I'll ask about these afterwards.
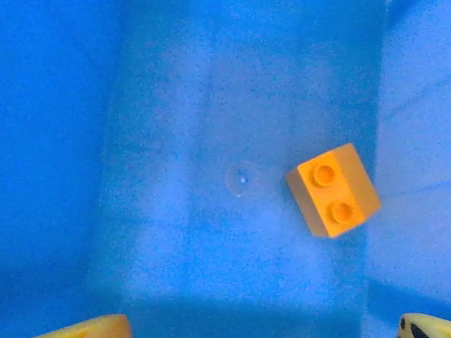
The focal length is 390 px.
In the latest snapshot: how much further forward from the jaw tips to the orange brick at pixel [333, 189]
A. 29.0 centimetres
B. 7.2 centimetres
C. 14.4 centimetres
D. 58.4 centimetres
B. 7.2 centimetres
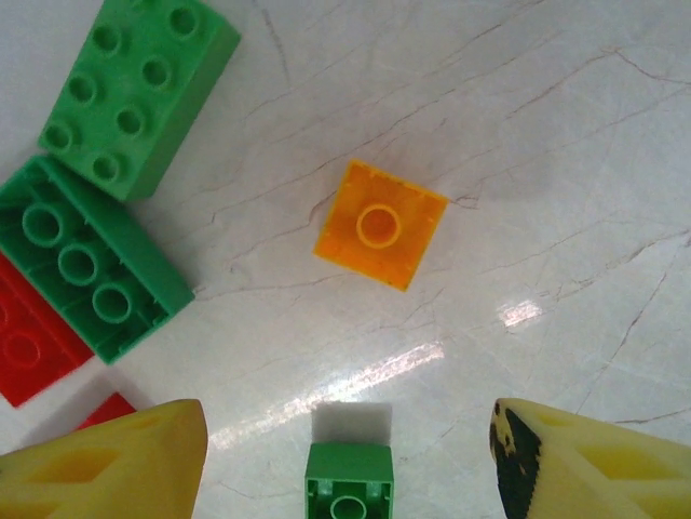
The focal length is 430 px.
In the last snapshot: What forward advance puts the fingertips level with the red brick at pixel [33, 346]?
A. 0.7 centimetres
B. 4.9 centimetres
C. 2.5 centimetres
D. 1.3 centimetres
B. 4.9 centimetres
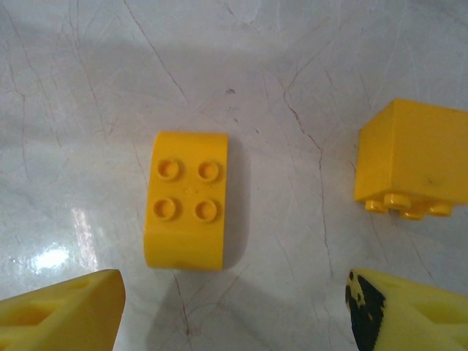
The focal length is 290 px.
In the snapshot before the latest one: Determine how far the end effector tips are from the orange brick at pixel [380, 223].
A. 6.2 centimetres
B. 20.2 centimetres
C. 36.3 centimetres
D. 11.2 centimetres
A. 6.2 centimetres
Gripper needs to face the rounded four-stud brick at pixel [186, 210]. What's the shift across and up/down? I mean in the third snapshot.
Left: 1.9 centimetres, then up: 1.0 centimetres
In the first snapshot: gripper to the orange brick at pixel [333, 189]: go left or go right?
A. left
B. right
B. right
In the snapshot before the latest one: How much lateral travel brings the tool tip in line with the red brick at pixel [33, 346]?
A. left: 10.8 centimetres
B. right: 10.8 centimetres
A. left: 10.8 centimetres
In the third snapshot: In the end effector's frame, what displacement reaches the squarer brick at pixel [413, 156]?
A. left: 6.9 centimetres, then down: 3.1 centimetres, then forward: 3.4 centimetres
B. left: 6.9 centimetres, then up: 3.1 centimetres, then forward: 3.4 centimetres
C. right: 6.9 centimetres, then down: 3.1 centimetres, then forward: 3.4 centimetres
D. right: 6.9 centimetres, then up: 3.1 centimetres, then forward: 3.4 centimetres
D. right: 6.9 centimetres, then up: 3.1 centimetres, then forward: 3.4 centimetres
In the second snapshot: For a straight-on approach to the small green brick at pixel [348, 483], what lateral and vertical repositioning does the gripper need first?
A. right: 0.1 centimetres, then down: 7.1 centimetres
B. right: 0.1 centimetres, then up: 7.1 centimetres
A. right: 0.1 centimetres, then down: 7.1 centimetres
